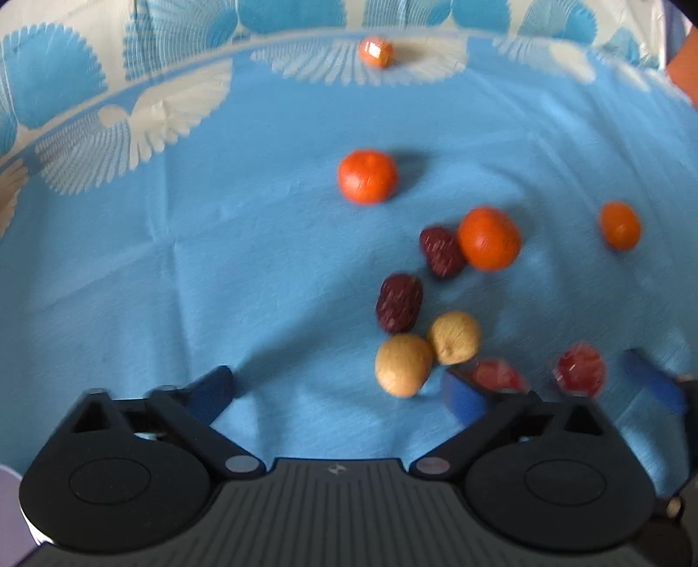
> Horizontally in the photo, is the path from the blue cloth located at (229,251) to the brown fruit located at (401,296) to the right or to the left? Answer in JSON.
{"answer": "right"}
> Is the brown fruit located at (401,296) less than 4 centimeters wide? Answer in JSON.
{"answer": true}
